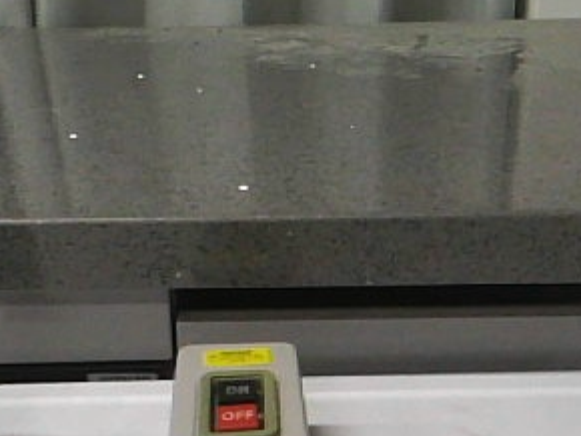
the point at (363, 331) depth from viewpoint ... 54.1cm.
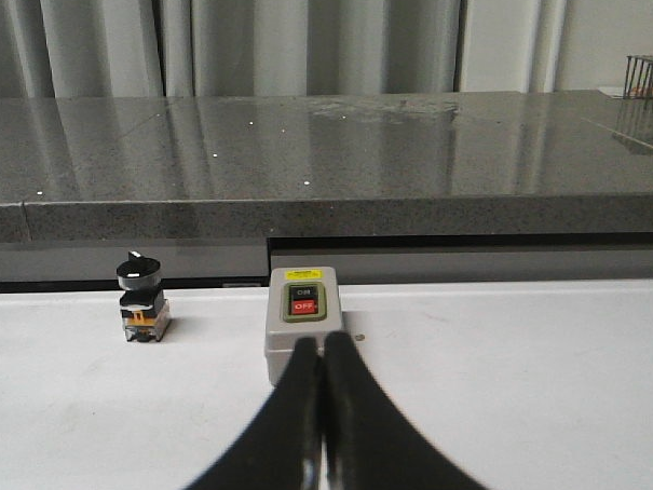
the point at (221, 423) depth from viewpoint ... 36.9cm.
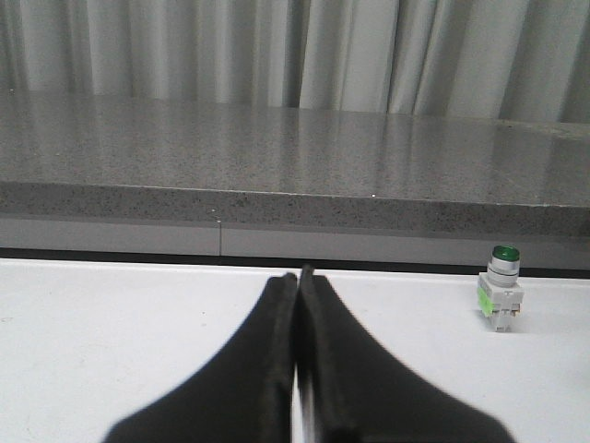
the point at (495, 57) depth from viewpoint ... 106.1cm.
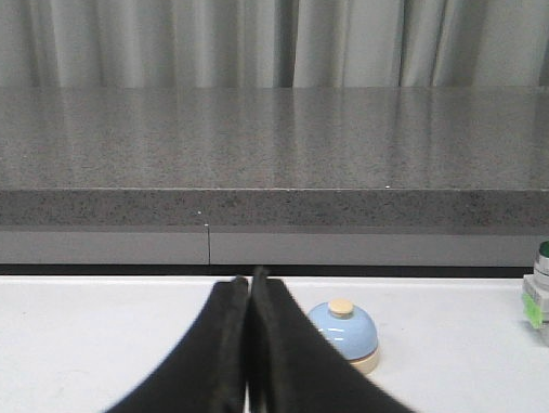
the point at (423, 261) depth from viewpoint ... 55.4cm.
